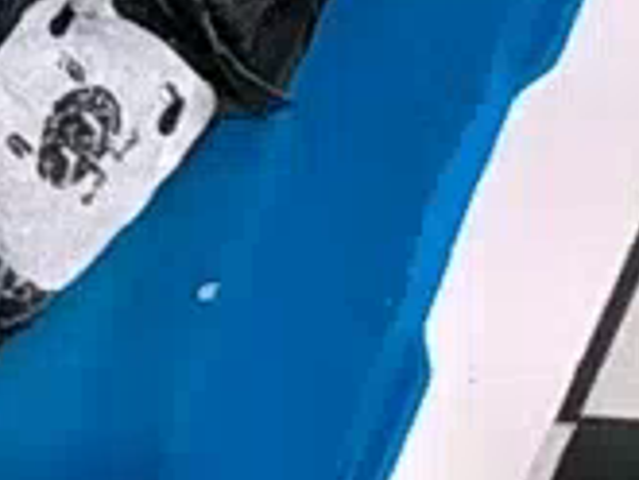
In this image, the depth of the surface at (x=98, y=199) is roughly 0.203 metres.
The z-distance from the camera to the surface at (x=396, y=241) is 0.233 metres.
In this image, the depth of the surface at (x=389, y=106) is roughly 0.240 metres.
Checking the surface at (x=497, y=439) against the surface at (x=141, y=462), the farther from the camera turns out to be the surface at (x=497, y=439).
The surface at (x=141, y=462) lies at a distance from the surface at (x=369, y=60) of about 0.153 metres.
